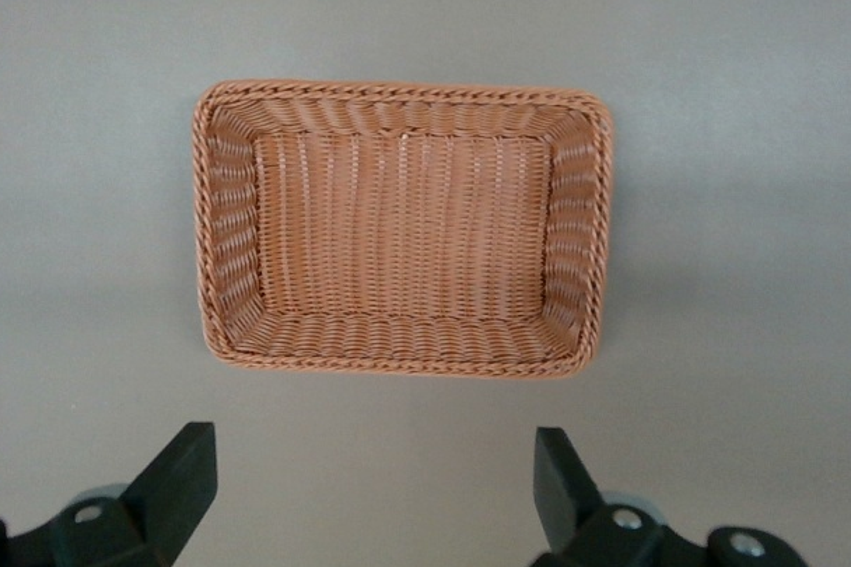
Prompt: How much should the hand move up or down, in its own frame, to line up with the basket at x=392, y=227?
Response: up: 5.3 cm

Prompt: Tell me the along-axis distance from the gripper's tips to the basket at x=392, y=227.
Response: 35.7 cm

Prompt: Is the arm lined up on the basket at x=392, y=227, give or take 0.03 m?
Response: nope

